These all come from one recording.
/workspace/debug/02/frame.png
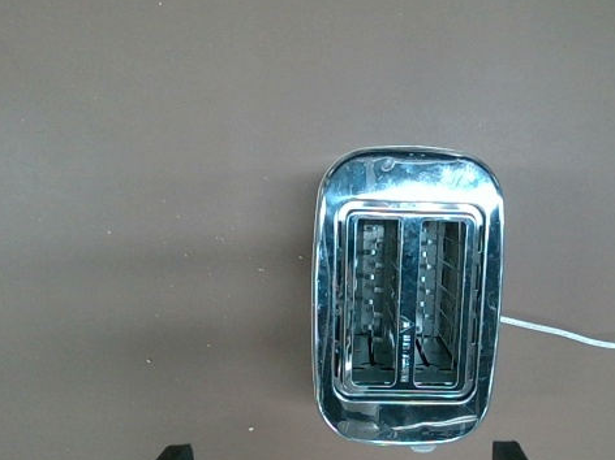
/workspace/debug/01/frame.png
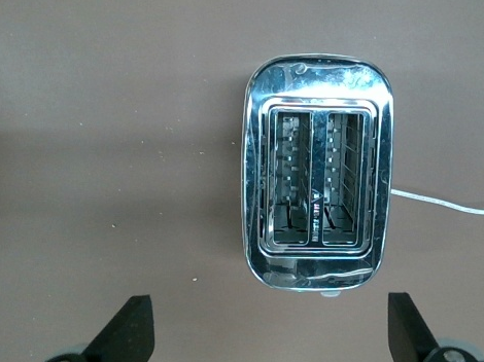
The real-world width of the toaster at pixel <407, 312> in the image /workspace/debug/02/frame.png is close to 0.156 meters.
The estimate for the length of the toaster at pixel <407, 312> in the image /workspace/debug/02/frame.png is 0.248 meters.
